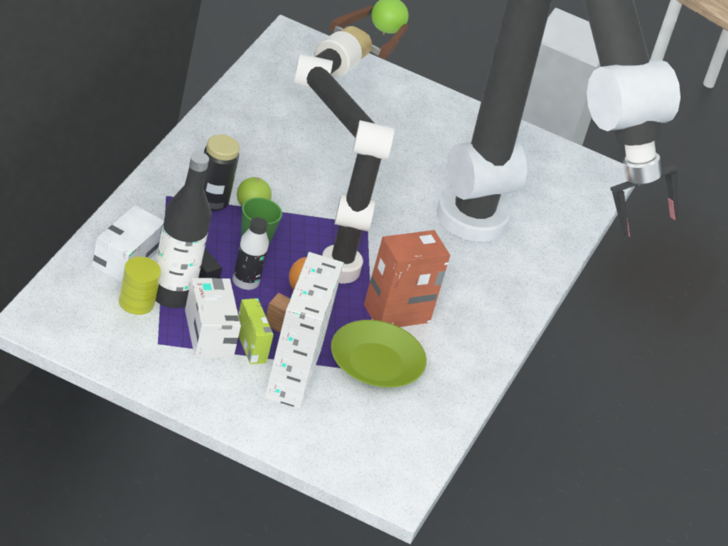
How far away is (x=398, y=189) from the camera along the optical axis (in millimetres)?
4527

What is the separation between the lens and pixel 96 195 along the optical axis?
15.913 ft

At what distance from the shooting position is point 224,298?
408.8cm

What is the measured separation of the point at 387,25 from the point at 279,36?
340mm

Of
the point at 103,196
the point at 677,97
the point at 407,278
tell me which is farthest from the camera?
the point at 103,196

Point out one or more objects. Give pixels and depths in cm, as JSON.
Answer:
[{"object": "plate", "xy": [379, 353], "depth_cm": 417.0}]

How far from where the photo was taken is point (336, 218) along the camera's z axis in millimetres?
4207

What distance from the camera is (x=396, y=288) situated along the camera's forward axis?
4163mm

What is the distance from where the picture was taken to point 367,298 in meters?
4.247

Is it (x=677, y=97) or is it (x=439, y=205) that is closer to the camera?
(x=677, y=97)

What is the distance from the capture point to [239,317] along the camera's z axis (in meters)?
4.126

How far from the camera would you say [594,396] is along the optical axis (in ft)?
17.141

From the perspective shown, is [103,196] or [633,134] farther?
[103,196]

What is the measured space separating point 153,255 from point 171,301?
131 mm

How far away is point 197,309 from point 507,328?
58.0 centimetres

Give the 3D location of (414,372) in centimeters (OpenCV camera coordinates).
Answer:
(8.6, 16.9, 413.3)

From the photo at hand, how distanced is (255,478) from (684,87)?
74.56 inches

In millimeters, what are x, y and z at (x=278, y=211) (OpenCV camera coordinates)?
(-151, -108, 4293)
